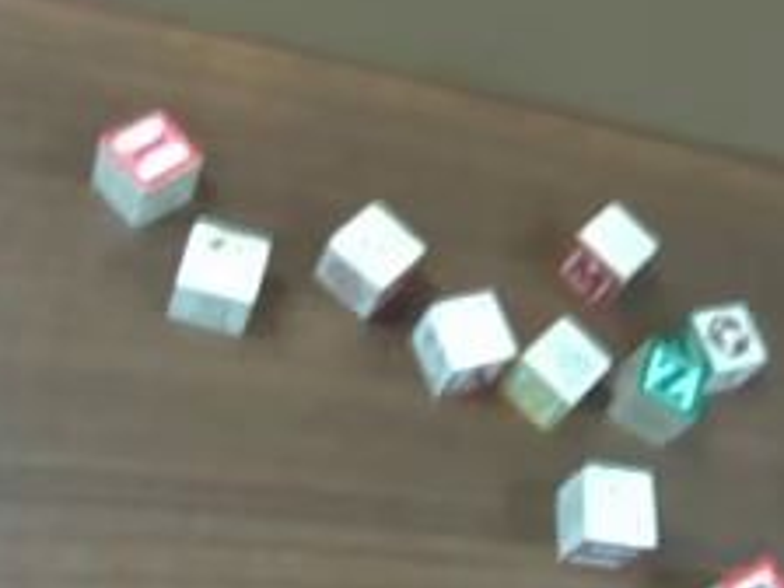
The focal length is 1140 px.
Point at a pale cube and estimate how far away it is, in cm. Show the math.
Position in the image: (225, 253)
Edges: (206, 326), (234, 228)
Size in pixels = √((234 - 206)² + (326 - 228)²) = 102 px
Physical size ≈ 4.0 cm
Depth = focal length · physical size / size in pixels = 1140 · 4.0 / 102 = 44.7 cm
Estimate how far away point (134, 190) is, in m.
0.46
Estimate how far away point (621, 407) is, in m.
0.50
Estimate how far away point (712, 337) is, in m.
0.52
